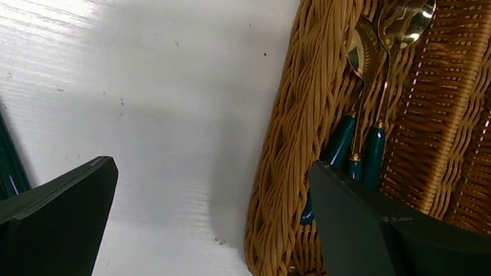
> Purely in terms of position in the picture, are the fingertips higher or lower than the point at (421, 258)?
Higher
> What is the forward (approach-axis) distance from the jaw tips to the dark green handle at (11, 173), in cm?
2.9 cm
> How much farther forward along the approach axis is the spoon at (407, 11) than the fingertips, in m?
0.133 m
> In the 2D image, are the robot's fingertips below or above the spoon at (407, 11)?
Below
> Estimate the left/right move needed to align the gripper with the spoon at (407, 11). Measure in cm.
12.6 cm to the right
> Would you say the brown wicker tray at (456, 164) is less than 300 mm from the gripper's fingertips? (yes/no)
Yes
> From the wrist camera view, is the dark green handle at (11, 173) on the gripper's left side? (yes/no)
Yes
